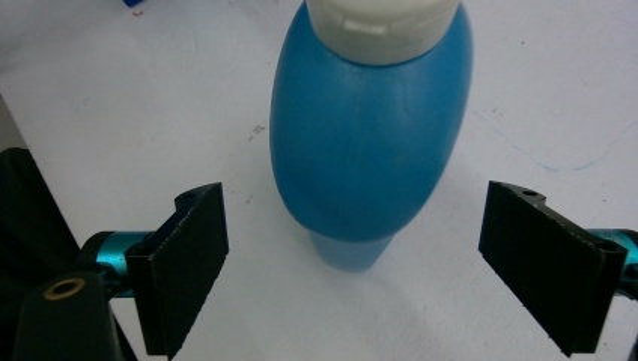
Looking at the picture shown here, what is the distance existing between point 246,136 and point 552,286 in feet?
0.75

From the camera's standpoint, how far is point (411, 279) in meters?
0.22

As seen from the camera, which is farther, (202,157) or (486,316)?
(202,157)

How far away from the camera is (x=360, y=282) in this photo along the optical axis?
0.22 m

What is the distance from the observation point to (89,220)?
0.25 metres

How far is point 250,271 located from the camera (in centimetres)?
22.9

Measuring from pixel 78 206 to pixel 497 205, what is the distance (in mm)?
291

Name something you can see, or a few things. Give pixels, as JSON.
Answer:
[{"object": "blue bottle", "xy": [367, 128]}]

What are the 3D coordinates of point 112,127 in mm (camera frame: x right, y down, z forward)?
(-177, -46, 279)

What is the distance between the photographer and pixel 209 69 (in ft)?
0.95

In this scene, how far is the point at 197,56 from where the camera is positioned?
29.7cm

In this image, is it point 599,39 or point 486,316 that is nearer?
point 486,316

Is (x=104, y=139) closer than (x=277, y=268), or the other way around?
(x=277, y=268)

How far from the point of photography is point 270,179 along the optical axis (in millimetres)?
251

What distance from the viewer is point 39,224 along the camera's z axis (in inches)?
10.69

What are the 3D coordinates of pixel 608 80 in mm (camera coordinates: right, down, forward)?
(228, -78, 255)

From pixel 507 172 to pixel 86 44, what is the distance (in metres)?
0.39

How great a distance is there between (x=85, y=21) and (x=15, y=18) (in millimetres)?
76
